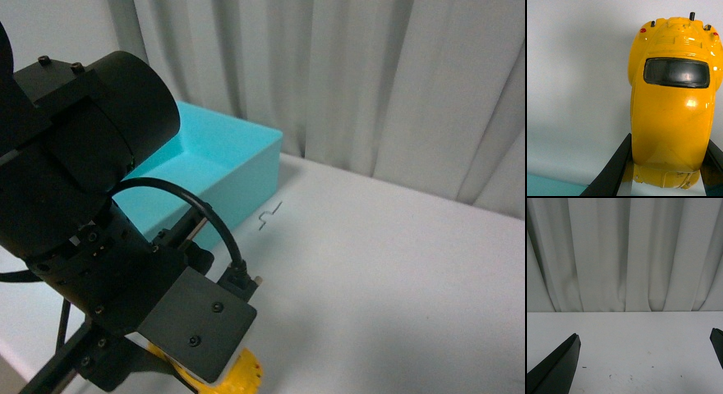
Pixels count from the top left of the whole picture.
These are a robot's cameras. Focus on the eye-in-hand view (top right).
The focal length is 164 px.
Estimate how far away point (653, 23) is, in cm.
7.9
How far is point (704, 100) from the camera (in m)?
0.069
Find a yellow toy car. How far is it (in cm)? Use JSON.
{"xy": [672, 119], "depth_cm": 6.8}
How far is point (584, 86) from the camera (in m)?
0.158
